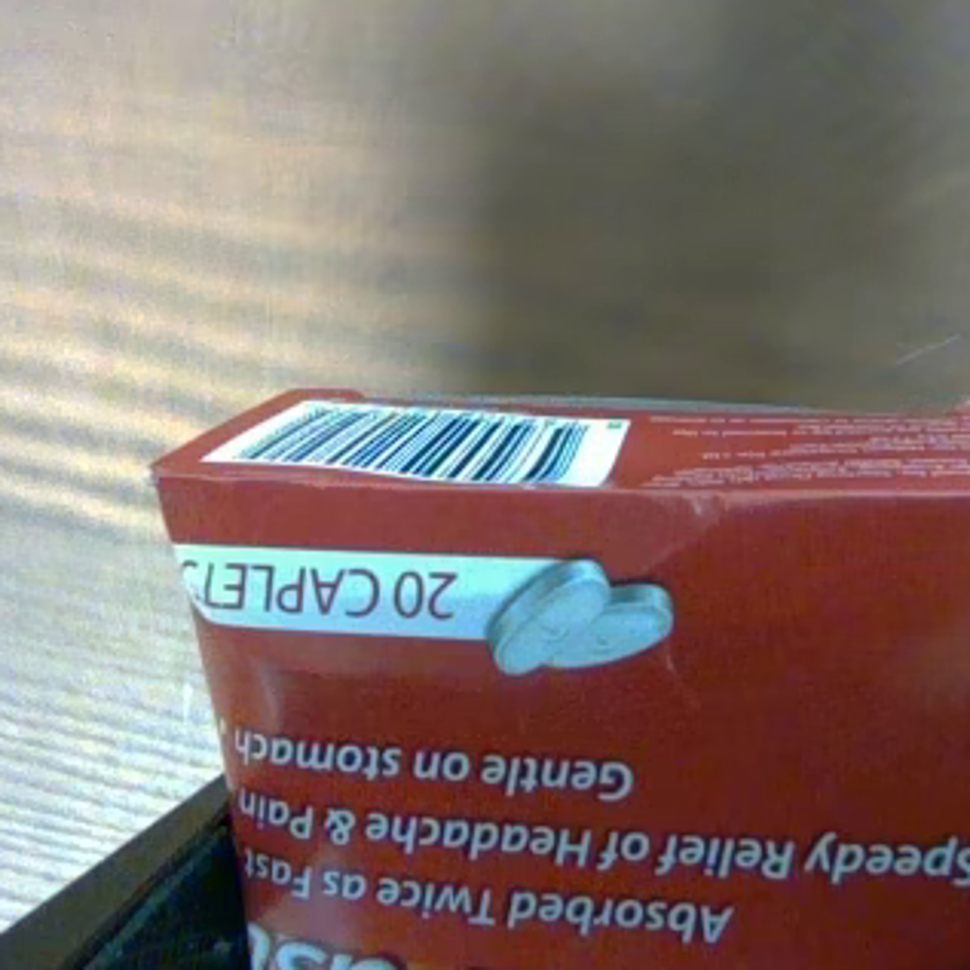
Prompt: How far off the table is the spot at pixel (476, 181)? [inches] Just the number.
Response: 0.0

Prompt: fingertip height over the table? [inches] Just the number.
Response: 3.2

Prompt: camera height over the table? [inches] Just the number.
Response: 6.9

